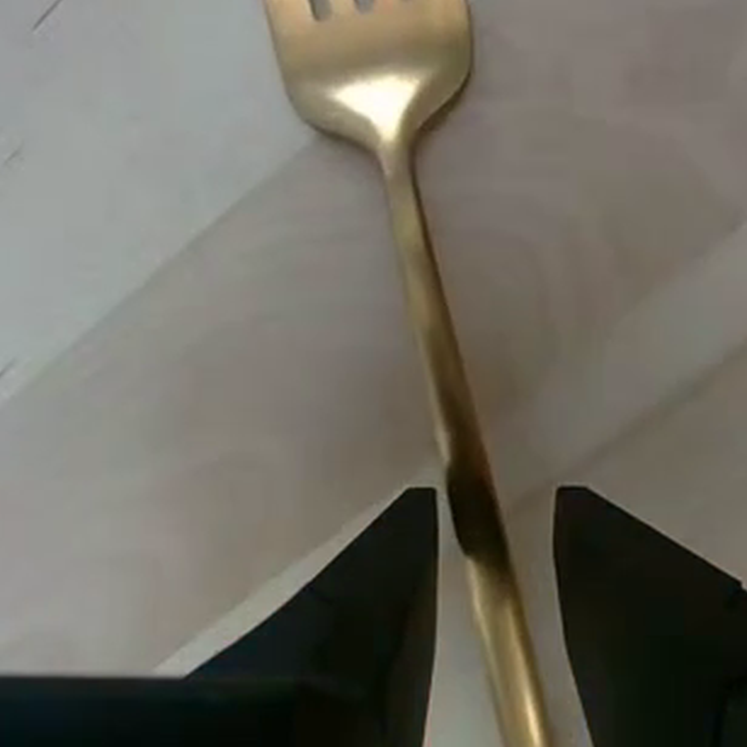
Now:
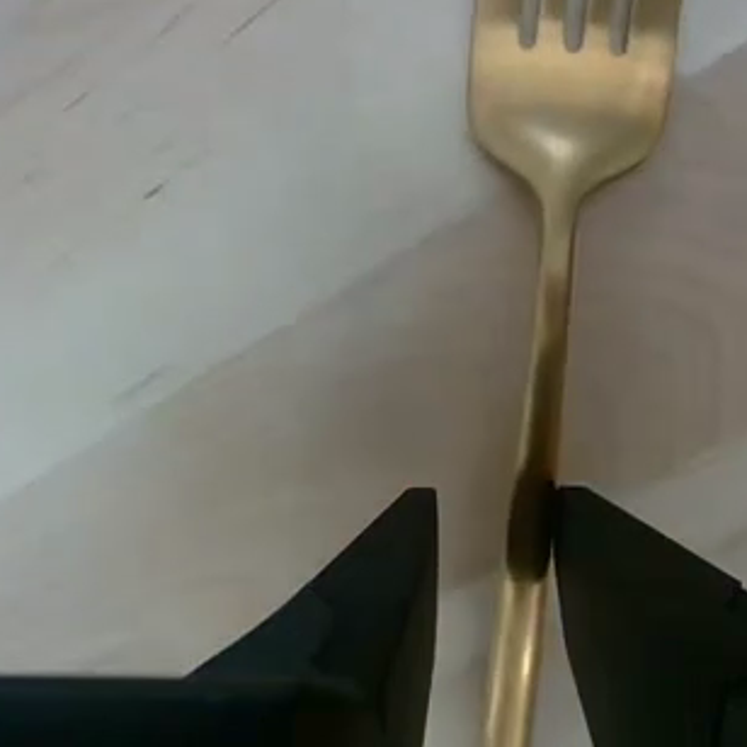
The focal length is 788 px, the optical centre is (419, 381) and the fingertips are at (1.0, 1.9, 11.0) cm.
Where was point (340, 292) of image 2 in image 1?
[178, 255]
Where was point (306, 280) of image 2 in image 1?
[143, 252]
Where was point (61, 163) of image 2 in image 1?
out of view
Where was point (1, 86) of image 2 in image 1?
out of view
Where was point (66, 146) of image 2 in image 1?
out of view
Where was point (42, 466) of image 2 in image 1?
out of view
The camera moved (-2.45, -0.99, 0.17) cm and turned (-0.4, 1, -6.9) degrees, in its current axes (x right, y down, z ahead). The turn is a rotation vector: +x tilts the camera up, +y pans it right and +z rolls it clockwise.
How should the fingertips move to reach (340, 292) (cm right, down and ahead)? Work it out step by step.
Same point in image 1: (178, 255)
Lens distortion: small
Corrected for the turn = (178, 255) rotated by (0.4, -1, 6.9) degrees = (180, 220)
Shift in x = 180 - 340 = -160 px
Pixels from centre = 180 - 419 = -239 px
Depth = (focal length * move right - pixels from centre * move ahead) / shift = (788 * (-2.45) - (-239) * 0.17) / (-160) = (-1930.6 - (-40.63)) / (-160) = -1889.97 / (-160) = 11.8 cm
Right of the camera = (x - centre x) * depth / focal length = (340 - 419) * 11.8 / 788 = -1.2 cm
Down from the camera = (y - centre y) * depth / focal length = (292 - 381) * 11.8 / 788 = -1.3 cm
Offset = (right, down, depth) - fingertips = (-1.2, -1.3, 11.8) - (1.0, 1.9, 11.0) = (-2.2, -3.2, 0.8) cm
Would closing now pinch that exact spot? no
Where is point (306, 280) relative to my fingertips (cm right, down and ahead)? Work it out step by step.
Same point in image 1: (143, 252)
Lens distortion: small
Corrected for the turn = (143, 252) rotated by (0.4, -1, 6.9) degrees = (145, 212)
Shift in x = 145 - 306 = -161 px
Pixels from centre = 145 - 419 = -274 px
Depth = (focal length * move right - pixels from centre * move ahead) / shift = (788 * (-2.45) - (-274) * 0.17) / (-161) = (-1930.6 - (-46.58)) / (-161) = -1884.02 / (-161) = 11.7 cm
Right of the camera = (x - centre x) * depth / focal length = (306 - 419) * 11.7 / 788 = -1.7 cm
Down from the camera = (y - centre y) * depth / focal length = (280 - 381) * 11.7 / 788 = -1.5 cm
Offset = (right, down, depth) - fingertips = (-1.7, -1.5, 11.7) - (1.0, 1.9, 11.0) = (-2.7, -3.4, 0.7) cm
Would closing now pinch that exact spot? no
